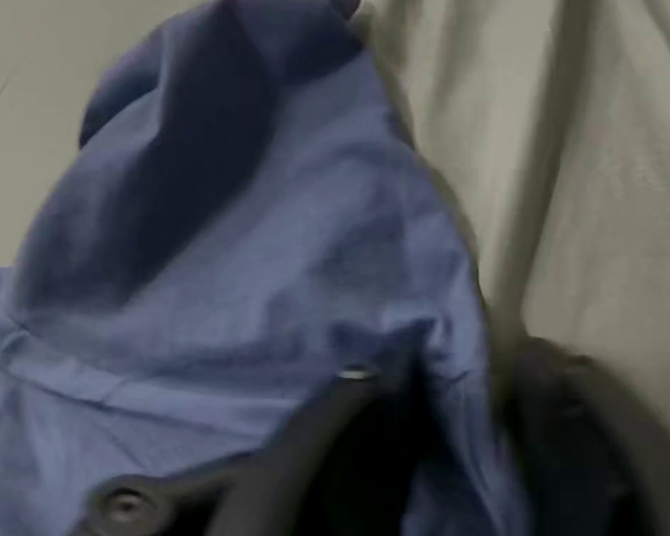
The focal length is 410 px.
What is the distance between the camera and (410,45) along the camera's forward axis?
147 millimetres

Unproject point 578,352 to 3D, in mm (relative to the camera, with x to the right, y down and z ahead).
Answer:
(65, 27, 99)

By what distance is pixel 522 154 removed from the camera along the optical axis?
118mm

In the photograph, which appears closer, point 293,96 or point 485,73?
point 485,73

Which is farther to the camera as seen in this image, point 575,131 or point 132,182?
point 132,182

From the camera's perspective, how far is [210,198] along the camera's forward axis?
0.488 feet

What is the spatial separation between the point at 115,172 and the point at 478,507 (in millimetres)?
150

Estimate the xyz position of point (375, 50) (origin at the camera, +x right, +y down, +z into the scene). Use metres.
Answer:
(0.013, -0.088, 0.151)

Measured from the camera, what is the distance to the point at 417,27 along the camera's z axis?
14.9 centimetres

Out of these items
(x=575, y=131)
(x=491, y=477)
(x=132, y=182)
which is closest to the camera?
(x=491, y=477)

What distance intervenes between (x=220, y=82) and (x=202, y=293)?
0.246 feet

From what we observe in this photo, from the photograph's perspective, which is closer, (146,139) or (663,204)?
(663,204)

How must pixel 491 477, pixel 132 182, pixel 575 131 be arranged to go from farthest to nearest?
1. pixel 132 182
2. pixel 575 131
3. pixel 491 477

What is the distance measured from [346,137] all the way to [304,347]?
0.233ft

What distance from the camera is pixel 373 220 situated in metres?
0.12

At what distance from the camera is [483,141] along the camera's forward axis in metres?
0.12

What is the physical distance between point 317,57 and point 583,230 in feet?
0.39

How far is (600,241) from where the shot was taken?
10.5 cm

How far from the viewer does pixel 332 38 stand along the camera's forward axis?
5.77 inches

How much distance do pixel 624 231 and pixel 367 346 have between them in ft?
0.28

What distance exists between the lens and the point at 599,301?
0.10 m

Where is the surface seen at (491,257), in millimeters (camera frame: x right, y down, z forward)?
(44, -2, 112)

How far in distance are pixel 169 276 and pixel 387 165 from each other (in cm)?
8.8
